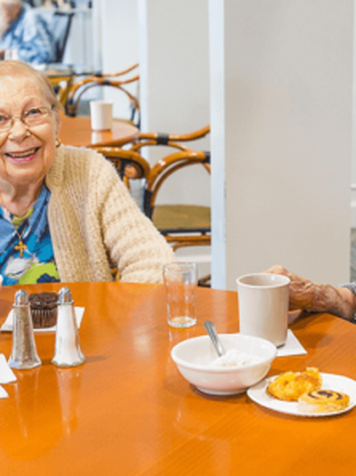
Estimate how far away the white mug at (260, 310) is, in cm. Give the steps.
Edges: (277, 274), (277, 347)
True span ~ 11.9 cm
Span in the image = 347 - 274 = 73 px
Focal length ~ 910 px
Depth = focal length * true span / span in the image = 910 * 11.9 / 73 = 148.3 cm
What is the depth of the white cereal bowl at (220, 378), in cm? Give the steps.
Edges: (170, 356), (276, 356)
True span ~ 14.8 cm
Span in the image = 276 - 170 = 106 px
Depth = focal length * true span / span in the image = 910 * 14.8 / 106 = 127.1 cm
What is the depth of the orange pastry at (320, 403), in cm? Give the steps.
Edges: (297, 402), (349, 400)
True span ~ 7.0 cm
Span in the image = sqrt((349 - 297)**2 + (402 - 400)**2) = 52 px
Depth = focal length * true span / span in the image = 910 * 7.0 / 52 = 122.5 cm
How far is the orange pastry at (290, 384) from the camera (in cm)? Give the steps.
Edges: (266, 391), (322, 380)
True span ~ 8.0 cm
Span in the image = sqrt((322 - 266)**2 + (391 - 380)**2) = 57 px
Depth = focal length * true span / span in the image = 910 * 8.0 / 57 = 127.7 cm
